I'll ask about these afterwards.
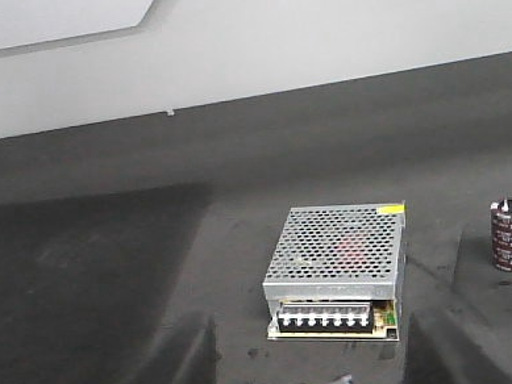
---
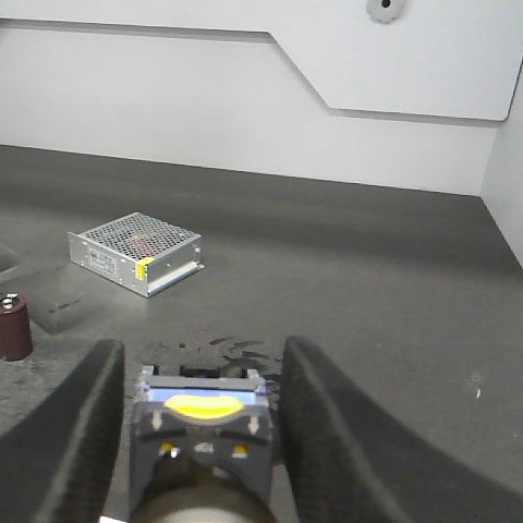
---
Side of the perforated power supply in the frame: left.
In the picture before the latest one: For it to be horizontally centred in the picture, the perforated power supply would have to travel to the left.
